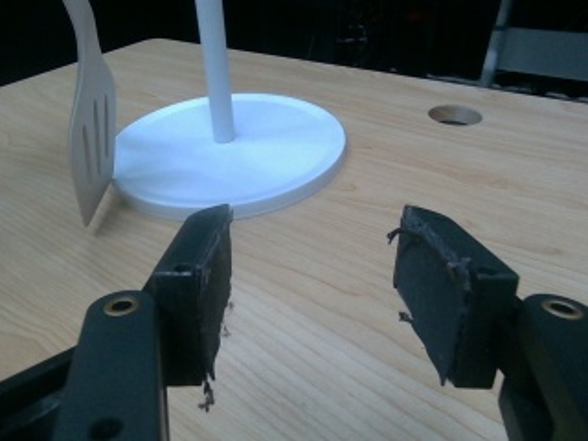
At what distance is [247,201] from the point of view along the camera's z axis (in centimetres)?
27.6

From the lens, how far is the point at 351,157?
0.340 meters

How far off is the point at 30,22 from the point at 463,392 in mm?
925

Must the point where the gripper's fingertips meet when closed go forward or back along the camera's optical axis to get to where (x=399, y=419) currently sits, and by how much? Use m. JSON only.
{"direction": "forward", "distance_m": 0.055}

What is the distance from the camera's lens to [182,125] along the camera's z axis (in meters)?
0.377

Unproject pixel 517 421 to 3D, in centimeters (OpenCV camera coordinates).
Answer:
(3.6, 3.3, 6.7)

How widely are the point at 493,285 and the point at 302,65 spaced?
1.699ft

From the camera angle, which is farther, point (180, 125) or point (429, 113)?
point (429, 113)

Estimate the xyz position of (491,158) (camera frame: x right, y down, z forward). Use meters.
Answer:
(0.159, -0.050, 0.329)

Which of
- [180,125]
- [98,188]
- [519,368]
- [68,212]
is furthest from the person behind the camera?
[180,125]

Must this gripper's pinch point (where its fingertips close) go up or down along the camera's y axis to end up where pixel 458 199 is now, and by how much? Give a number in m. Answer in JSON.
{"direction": "up", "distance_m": 0.021}

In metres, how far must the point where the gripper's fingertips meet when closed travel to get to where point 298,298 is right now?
0.113

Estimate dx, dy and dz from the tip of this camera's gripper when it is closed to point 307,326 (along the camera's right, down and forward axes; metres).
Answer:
(0.003, 0.048, 0.093)

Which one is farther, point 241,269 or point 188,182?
point 188,182

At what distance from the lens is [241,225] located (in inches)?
10.72

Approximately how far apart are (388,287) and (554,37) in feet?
5.067

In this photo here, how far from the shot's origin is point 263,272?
0.236 meters

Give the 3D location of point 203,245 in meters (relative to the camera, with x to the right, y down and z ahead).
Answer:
(-0.019, 0.005, 0.081)

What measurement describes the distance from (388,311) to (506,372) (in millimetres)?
141

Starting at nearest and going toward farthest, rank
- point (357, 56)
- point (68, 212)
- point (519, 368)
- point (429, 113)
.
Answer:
point (519, 368) < point (68, 212) < point (429, 113) < point (357, 56)

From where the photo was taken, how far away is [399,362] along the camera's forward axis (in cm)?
18.8

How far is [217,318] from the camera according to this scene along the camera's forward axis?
0.085m

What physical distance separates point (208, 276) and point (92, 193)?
220 mm

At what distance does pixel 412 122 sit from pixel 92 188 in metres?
0.289

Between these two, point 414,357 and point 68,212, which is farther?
point 68,212

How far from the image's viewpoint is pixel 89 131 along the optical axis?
242mm

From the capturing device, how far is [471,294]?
73mm
